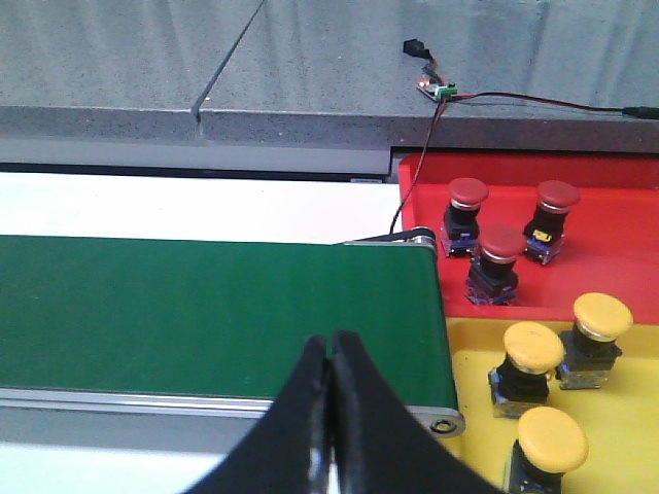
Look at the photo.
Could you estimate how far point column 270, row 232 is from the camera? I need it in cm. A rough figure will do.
Roughly 55 centimetres from the viewpoint.
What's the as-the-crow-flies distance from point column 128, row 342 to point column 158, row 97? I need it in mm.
I'd say 336 millimetres.
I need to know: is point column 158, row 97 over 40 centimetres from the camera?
yes
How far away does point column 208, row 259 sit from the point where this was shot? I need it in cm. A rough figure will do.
About 42 centimetres.
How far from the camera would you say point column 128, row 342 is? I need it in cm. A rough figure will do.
Estimated at 35 centimetres.
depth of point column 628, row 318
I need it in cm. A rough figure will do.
The camera is 35 centimetres from point column 628, row 318.
